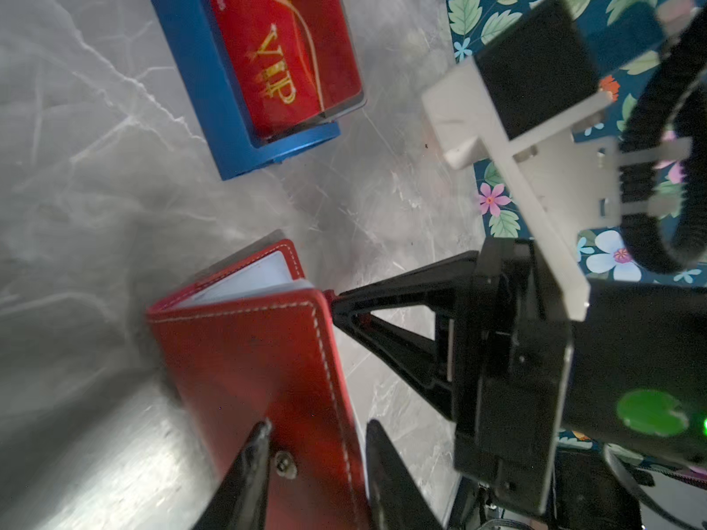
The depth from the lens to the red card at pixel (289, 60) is 13 centimeters.
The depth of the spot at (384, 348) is 15 centimeters.
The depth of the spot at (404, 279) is 14 centimeters.
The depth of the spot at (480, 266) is 12 centimeters.
